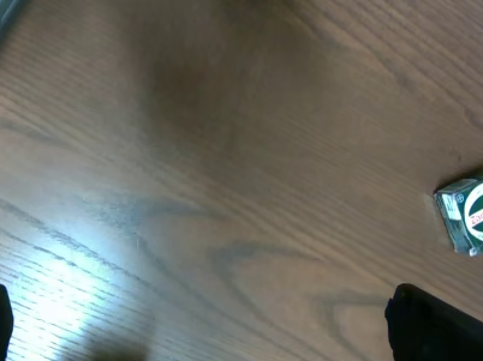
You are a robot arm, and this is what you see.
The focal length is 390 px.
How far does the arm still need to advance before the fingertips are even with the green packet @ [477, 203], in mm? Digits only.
233
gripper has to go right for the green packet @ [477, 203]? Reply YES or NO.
YES.
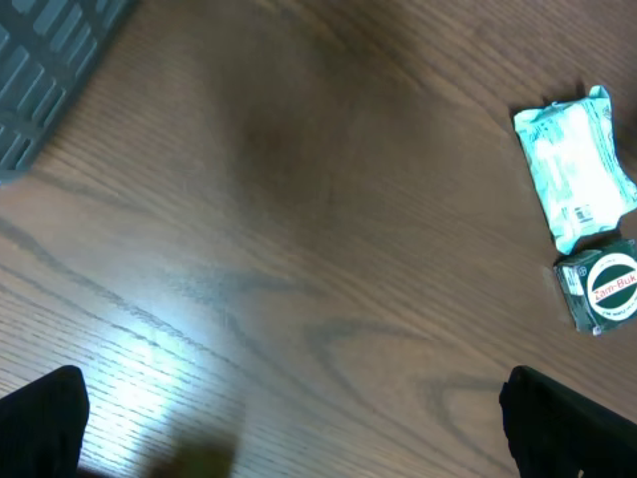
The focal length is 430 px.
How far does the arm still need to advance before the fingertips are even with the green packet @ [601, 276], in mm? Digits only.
233
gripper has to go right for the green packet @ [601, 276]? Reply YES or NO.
YES.
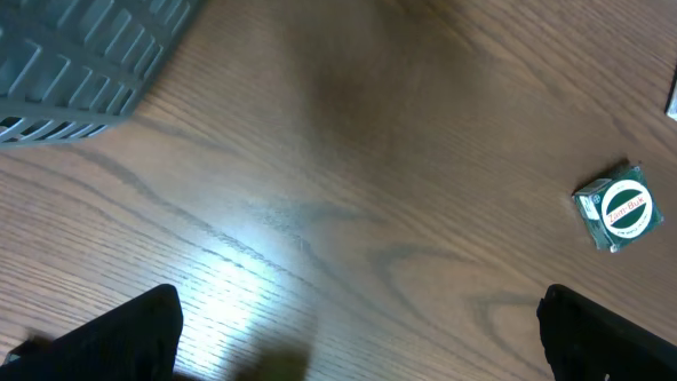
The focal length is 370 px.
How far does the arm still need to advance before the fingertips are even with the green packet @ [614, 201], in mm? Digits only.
234
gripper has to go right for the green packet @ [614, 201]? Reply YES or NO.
YES.
